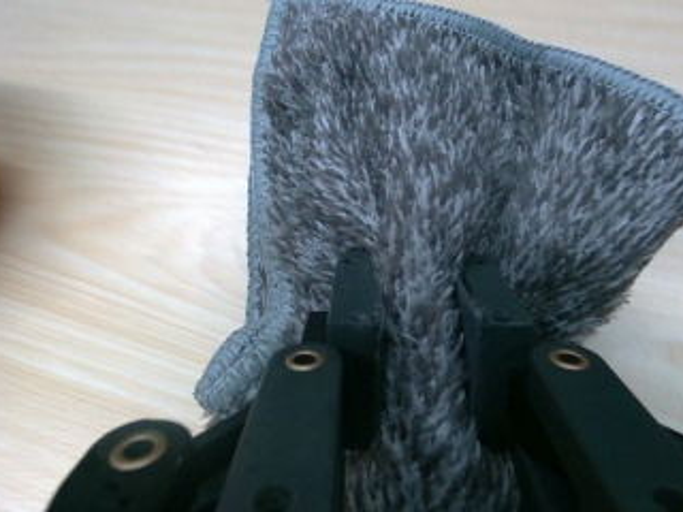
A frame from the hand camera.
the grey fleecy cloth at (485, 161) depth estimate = 101 mm
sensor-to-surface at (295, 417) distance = 59 mm
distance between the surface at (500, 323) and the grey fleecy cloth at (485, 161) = 42 mm
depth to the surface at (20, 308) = 191 mm
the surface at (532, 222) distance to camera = 103 mm
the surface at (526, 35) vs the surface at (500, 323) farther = the surface at (526, 35)
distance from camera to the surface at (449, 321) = 86 mm
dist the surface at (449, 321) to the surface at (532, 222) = 34 mm
